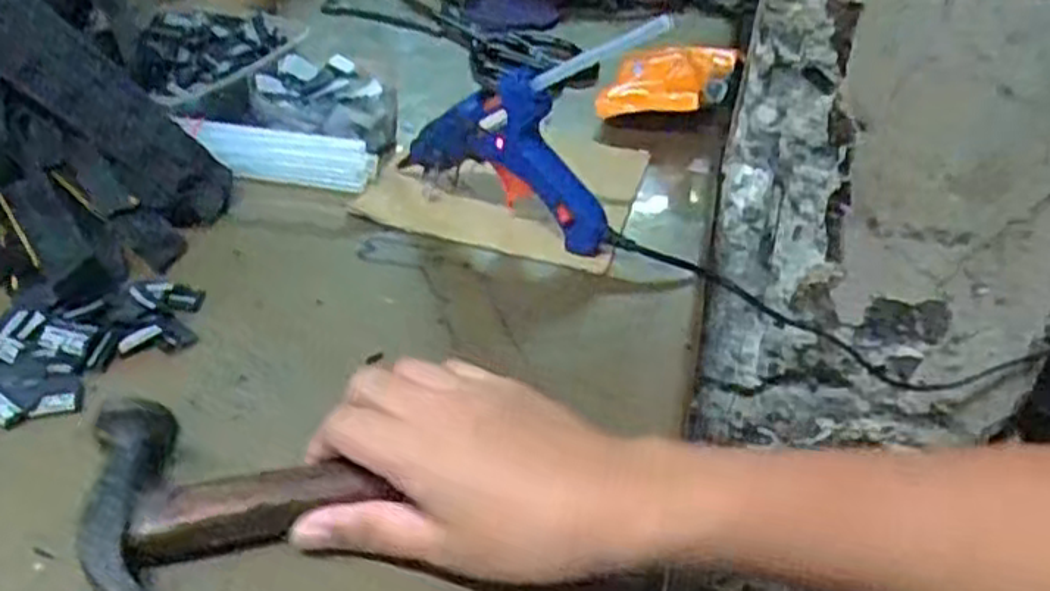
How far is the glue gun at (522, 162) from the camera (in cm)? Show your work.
Edge pixels: (412, 141), (607, 241)
Actual span ≈ 12.8 cm
Apparent span = √((607 − 412)² + (241 − 141)²) = 219 px
Focal length ≈ 940 px
Depth = focal length × actual span / apparent span = 940 × 12.8 / 219 = 54.9 cm
